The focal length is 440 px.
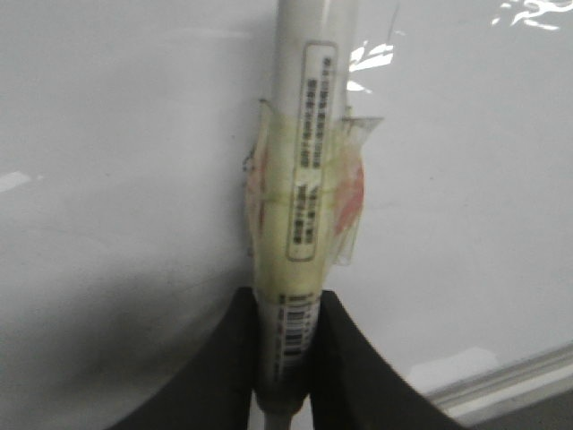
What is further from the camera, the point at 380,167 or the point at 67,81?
the point at 380,167

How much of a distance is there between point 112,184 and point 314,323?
0.210 feet

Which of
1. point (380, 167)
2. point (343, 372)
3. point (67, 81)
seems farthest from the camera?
point (380, 167)

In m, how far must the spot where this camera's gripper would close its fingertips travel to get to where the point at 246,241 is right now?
0.03

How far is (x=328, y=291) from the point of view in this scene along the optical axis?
113 millimetres

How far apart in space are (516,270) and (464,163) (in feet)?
0.14

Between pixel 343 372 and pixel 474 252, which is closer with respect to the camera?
pixel 343 372

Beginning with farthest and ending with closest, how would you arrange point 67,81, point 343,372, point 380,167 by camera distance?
1. point 380,167
2. point 67,81
3. point 343,372

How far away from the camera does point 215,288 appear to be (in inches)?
5.16

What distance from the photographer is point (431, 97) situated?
0.13 m

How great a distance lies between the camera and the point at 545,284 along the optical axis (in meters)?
0.15

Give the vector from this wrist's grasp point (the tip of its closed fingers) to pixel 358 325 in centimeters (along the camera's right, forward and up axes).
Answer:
(2.3, 2.4, -0.8)

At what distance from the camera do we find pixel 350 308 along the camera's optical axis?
0.14 m

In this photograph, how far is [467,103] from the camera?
0.423 ft

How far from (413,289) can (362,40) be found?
0.08 meters

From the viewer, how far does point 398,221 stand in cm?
13.5

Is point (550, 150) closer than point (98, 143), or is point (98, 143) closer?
point (98, 143)

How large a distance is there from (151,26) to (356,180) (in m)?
0.06

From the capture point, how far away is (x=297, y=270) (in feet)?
0.31

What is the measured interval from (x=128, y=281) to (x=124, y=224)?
17 mm

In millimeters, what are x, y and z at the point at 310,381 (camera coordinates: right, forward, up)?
(5, 104, -43)

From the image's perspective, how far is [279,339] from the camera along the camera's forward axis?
3.91 inches

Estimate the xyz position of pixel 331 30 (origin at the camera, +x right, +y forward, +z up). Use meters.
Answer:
(0.008, 0.079, 0.030)

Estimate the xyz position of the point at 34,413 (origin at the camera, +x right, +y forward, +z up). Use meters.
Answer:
(-0.075, 0.131, -0.064)

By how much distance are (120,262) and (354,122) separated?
7.5 cm

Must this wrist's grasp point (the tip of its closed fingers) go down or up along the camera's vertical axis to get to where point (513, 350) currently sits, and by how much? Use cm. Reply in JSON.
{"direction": "down", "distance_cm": 2.0}

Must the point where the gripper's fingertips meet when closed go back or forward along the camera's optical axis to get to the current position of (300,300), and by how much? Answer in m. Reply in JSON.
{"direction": "back", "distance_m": 0.019}
